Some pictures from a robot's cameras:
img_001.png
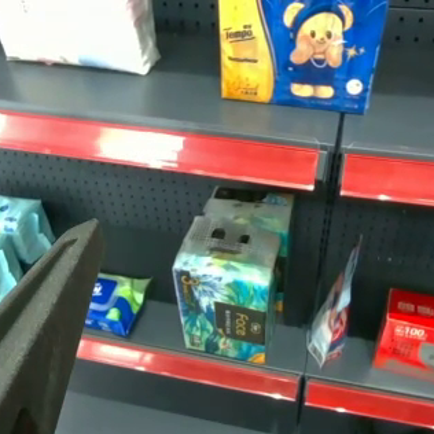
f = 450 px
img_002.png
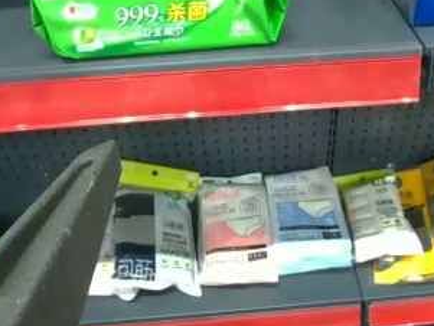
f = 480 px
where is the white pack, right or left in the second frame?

right

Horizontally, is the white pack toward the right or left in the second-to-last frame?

left

